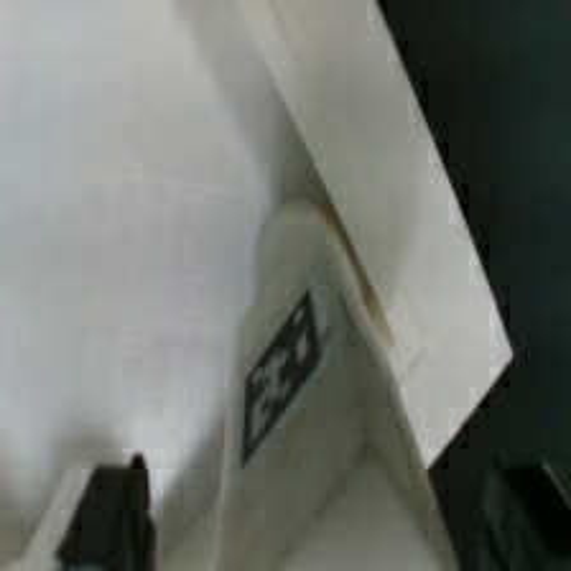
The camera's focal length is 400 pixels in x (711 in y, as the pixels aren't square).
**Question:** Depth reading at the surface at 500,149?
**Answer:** 14 cm.

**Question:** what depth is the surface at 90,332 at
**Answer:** 14 cm.

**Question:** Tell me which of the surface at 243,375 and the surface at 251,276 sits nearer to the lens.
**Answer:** The surface at 243,375.

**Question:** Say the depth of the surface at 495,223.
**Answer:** 15 cm.

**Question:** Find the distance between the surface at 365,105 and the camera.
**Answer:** 11 cm.

